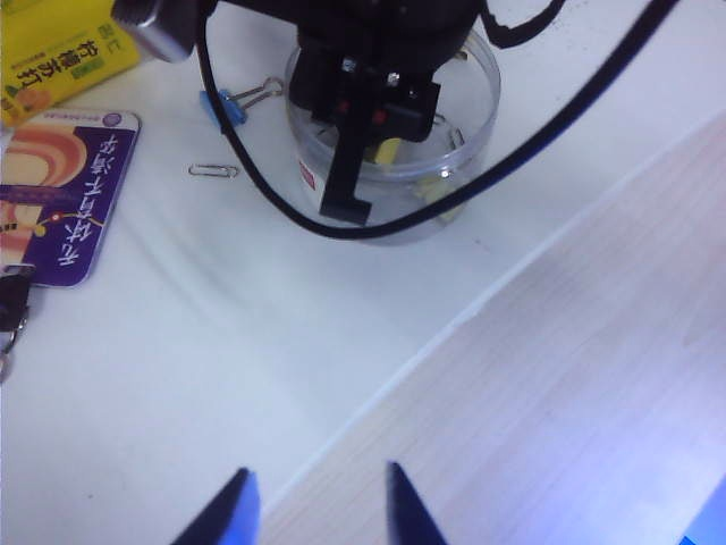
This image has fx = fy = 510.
how far do the fingers have to go forward to get to the paperclip at <216, 170>
(in metres) Format: JSON

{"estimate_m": 0.217}

how far is the hand from the purple card at the finger tips
(in metres) Format: JSON

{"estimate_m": 0.271}

Measure the sideways offset of the paperclip at <216, 170> from the jaws. (in metres) Format: JSON Positive means right.

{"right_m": -0.081}

